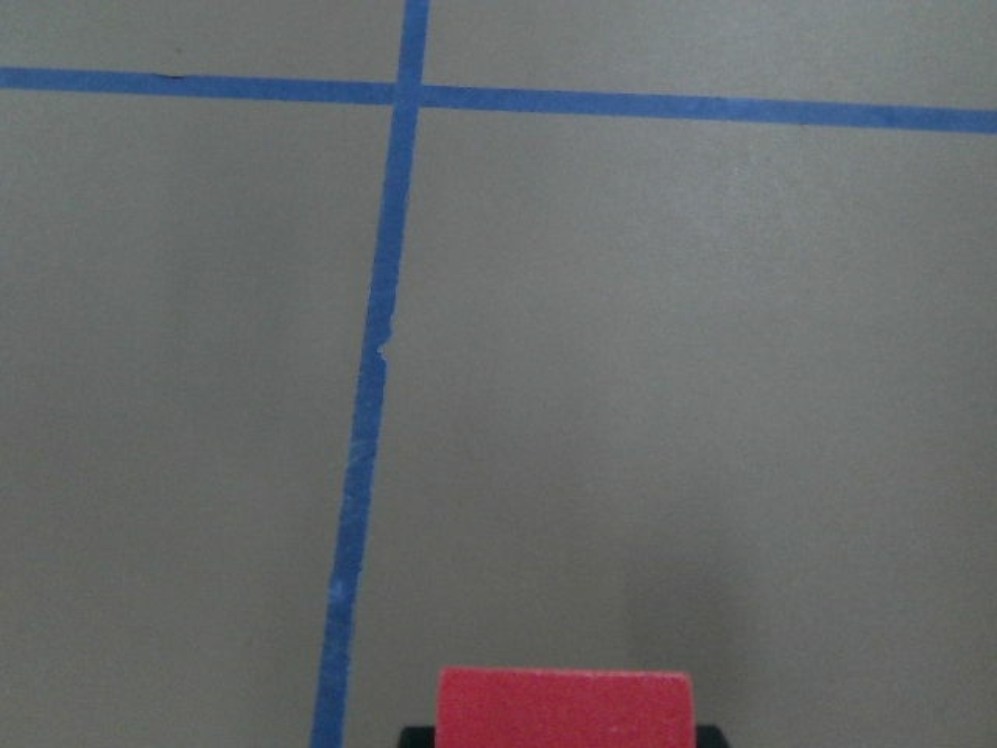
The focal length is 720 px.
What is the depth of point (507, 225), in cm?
26.5
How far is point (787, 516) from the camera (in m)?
0.236
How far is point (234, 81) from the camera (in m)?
0.285
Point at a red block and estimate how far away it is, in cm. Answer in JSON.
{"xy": [489, 708], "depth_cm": 13.7}
